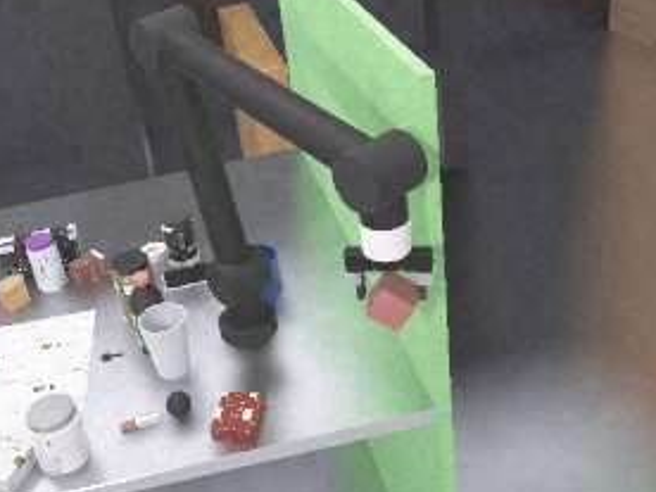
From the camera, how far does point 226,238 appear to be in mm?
1414

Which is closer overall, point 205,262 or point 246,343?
point 246,343

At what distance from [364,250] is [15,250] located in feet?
3.133

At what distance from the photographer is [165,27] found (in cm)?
125.9

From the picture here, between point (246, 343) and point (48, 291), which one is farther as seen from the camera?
point (48, 291)

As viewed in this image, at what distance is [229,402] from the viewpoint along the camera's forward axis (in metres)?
1.345

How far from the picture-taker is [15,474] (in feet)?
4.120

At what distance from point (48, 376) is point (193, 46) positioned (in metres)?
0.676

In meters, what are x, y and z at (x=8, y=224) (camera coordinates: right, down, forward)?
(-0.805, -0.053, 2.000)

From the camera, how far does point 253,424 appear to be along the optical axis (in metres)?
1.299

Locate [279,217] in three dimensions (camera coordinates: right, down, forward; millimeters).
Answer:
(-116, -66, 1888)

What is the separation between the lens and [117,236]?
1892mm

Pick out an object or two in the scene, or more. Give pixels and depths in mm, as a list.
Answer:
- jar (58,433): 1234 mm
- box (3,464): 1262 mm

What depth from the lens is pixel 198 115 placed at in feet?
4.362

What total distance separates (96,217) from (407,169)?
45.62 inches

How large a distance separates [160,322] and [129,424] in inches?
7.81

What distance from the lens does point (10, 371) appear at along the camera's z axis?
150.5cm
